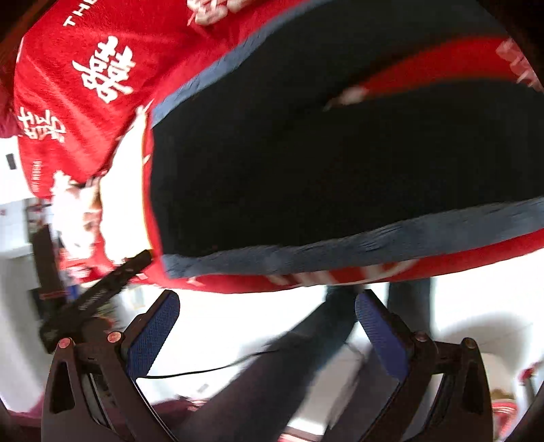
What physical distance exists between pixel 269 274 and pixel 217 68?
339mm

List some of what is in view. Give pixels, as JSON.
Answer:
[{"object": "red cloth", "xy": [68, 112]}]

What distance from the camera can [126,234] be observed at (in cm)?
52.6

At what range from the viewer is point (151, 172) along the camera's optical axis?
0.358 m

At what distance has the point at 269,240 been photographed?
236 mm

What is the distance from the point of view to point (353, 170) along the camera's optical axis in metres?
0.173

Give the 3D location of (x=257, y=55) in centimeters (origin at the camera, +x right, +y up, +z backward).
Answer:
(-1.5, 25.2, -21.9)

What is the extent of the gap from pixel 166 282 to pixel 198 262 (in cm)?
20.2

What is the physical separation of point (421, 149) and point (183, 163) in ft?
1.038

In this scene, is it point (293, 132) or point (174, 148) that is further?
point (174, 148)

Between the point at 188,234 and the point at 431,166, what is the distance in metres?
0.317

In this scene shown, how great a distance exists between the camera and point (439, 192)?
131mm

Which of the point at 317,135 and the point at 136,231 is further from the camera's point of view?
the point at 136,231

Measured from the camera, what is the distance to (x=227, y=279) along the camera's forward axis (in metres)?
0.347

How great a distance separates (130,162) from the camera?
1.520 ft

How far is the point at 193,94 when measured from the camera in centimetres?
29.3

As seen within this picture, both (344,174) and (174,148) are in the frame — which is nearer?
(344,174)

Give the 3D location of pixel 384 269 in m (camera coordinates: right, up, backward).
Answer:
(0.133, -0.042, -0.211)
